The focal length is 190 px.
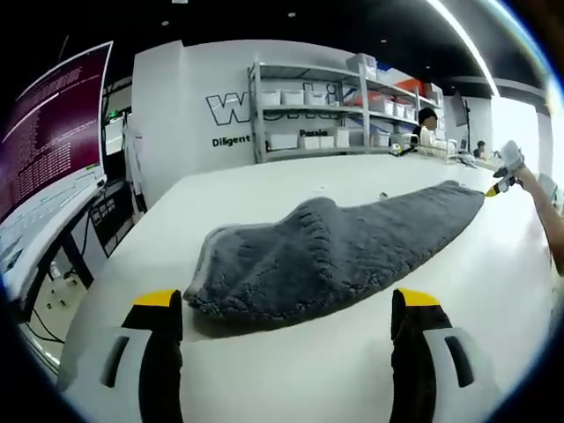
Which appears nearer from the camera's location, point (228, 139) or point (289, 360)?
point (289, 360)

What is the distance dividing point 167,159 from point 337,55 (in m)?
3.286

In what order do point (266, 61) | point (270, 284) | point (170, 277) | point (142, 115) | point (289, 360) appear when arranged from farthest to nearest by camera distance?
1. point (266, 61)
2. point (142, 115)
3. point (170, 277)
4. point (270, 284)
5. point (289, 360)

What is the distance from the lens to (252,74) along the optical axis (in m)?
2.021

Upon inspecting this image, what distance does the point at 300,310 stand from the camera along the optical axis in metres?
0.132

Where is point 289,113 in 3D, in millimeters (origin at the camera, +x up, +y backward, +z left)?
(1466, -2532, -53)

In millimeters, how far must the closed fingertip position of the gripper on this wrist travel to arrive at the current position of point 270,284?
29

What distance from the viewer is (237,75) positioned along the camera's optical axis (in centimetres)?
207.9

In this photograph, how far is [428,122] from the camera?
1523mm

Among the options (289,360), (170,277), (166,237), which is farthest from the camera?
(166,237)

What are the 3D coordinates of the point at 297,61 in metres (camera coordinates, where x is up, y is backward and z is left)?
(2.358, -2.240, -0.180)

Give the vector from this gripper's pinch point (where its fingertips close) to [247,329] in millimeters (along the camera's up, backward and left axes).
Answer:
(-47, -6, 30)

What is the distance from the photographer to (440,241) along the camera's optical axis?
0.633ft

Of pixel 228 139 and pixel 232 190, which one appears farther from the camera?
pixel 228 139

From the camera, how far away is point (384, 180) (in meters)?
0.522

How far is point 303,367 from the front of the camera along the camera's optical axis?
0.095 m

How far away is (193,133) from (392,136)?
3244mm

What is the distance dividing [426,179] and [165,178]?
2686 mm

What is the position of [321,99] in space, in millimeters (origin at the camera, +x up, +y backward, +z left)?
(1526, -2190, -481)

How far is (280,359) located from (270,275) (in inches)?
2.96

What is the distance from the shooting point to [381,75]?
2201 millimetres

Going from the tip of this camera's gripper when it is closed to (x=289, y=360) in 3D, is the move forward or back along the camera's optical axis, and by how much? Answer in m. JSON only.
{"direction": "back", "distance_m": 0.022}

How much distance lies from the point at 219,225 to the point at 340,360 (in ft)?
0.931

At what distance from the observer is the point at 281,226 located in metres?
0.264

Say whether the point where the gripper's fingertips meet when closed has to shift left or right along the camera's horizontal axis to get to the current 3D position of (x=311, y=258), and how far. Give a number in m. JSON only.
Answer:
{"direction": "right", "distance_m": 0.027}

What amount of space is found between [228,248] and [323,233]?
0.115 meters

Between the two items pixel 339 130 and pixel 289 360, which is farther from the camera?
pixel 339 130
